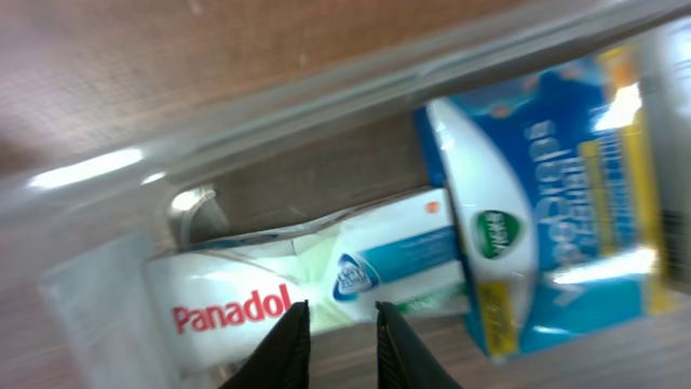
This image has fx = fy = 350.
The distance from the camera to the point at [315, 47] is 6 in.
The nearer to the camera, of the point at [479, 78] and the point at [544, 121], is the point at [544, 121].
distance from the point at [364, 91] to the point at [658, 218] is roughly 5 in
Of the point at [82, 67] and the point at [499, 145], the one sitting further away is the point at [82, 67].
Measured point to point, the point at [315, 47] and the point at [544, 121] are 4 in apart.
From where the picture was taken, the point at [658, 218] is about 5 in away.
